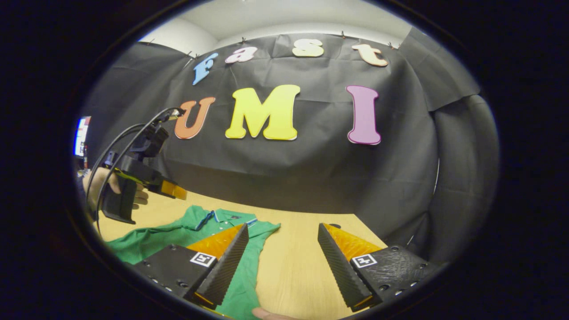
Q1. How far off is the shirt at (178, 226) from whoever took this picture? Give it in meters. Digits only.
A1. 0.319

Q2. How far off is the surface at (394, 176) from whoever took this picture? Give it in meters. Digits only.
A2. 0.512

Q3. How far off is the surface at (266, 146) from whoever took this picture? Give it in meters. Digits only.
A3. 0.627

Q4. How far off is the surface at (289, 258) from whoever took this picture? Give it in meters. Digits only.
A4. 0.293

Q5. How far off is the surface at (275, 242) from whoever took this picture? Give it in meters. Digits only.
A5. 0.373

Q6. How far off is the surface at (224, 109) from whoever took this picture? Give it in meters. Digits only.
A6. 0.685

